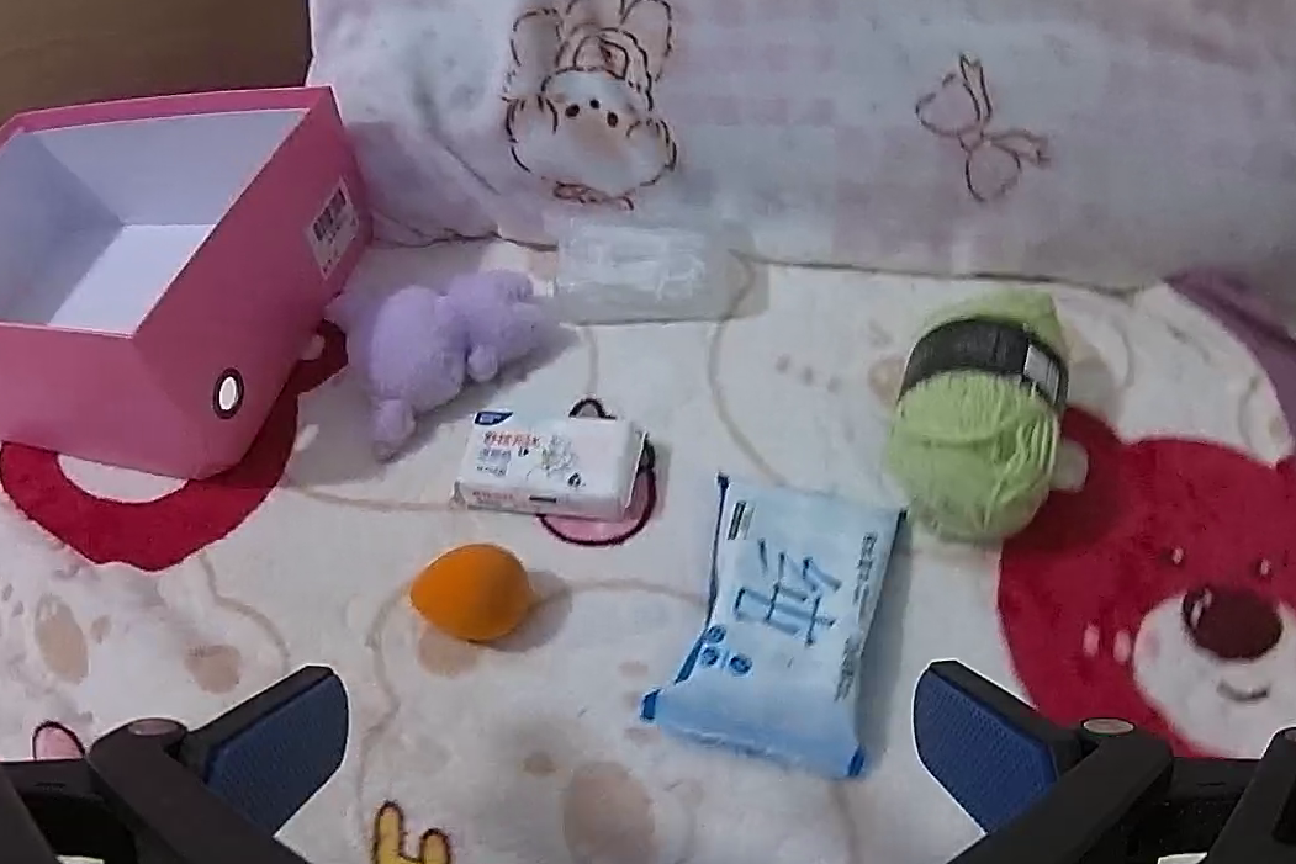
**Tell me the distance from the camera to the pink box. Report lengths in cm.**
55.4

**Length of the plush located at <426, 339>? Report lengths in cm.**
10.4

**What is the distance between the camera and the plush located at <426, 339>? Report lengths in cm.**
46.1

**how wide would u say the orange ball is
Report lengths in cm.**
4.4

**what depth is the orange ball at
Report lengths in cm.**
37.4

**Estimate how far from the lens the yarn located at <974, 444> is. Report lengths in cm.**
33.8

